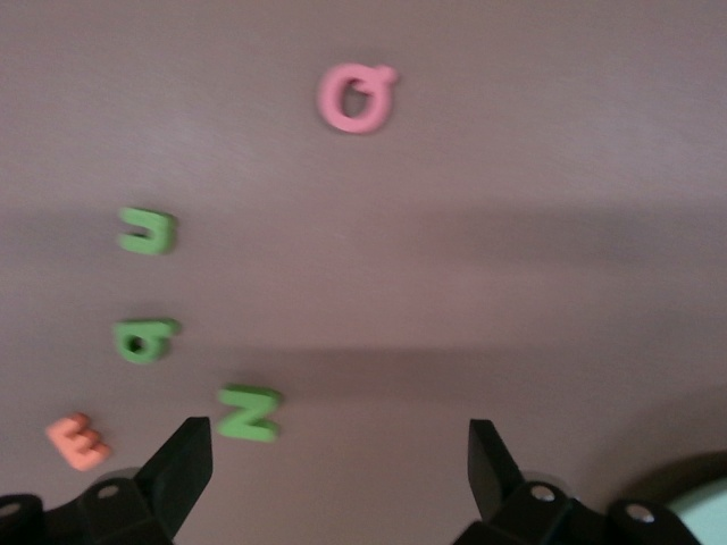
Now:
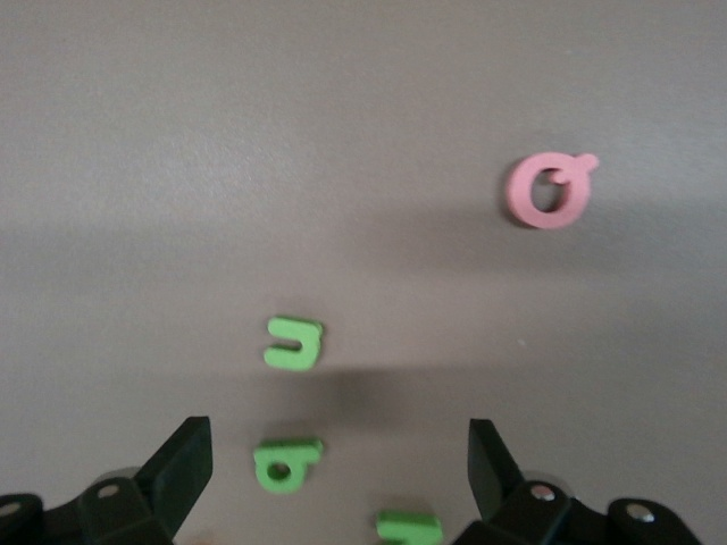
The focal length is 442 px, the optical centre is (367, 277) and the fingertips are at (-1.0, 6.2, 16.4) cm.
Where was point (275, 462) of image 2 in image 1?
[135, 338]
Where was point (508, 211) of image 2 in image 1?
[319, 116]
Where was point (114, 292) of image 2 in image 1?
out of view
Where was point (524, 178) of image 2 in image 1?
[328, 86]
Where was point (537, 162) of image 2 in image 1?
[339, 72]
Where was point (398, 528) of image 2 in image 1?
[239, 397]
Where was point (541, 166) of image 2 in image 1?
[342, 75]
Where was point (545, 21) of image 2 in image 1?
out of view
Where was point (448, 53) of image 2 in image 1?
out of view
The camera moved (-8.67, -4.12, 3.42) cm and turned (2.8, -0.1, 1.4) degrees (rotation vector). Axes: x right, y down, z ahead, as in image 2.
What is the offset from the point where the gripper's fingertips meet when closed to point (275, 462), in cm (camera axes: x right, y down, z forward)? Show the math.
Same point in image 1: (135, 338)
Lens distortion: small
Without the rotation = (135, 338) rotated by (-2.8, 0.1, -1.4) degrees = (136, 366)
Disparity in x = 136 − 275 = -139 px
Pixels from centre = 136 − 367 = -231 px
Depth = (focal length × move right − pixels from centre × move ahead) / disparity = (442 × (-8.67) − (-231) × 3.42) / (-139) = (-3832.14 − (-790.02)) / (-139) = -3042.12 / (-139) = 21.9 cm
Right of the camera = (x − centre x) × depth / focal length = (275 − 367) × 21.9 / 442 = -4.6 cm
Down from the camera = (y − centre y) × depth / focal length = (462 − 277) × 21.9 / 442 = 9.2 cm
Offset = (right, down, depth) − fingertips = (-4.6, 9.2, 21.9) − (-1.0, 6.2, 16.4) = (-3.6, 3.0, 5.5) cm
Between the fingers? no
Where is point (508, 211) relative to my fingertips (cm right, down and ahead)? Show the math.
Same point in image 1: (319, 116)
Lens distortion: small
Without the rotation = (319, 116) rotated by (-2.8, 0.1, -1.4) degrees = (317, 141)
Disparity in x = 317 − 508 = -191 px
Pixels from centre = 317 − 367 = -50 px
Depth = (focal length × move right − pixels from centre × move ahead) / disparity = (442 × (-8.67) − (-50) × 3.42) / (-191) = (-3832.14 − (-171)) / (-191) = -3661.14 / (-191) = 19.2 cm
Right of the camera = (x − centre x) × depth / focal length = (508 − 367) × 19.2 / 442 = 6.1 cm
Down from the camera = (y − centre y) × depth / focal length = (211 − 277) × 19.2 / 442 = -2.9 cm
Offset = (right, down, depth) − fingertips = (6.1, -2.9, 19.2) − (-1.0, 6.2, 16.4) = (7.1, -9.1, 2.8) cm
Between the fingers? no
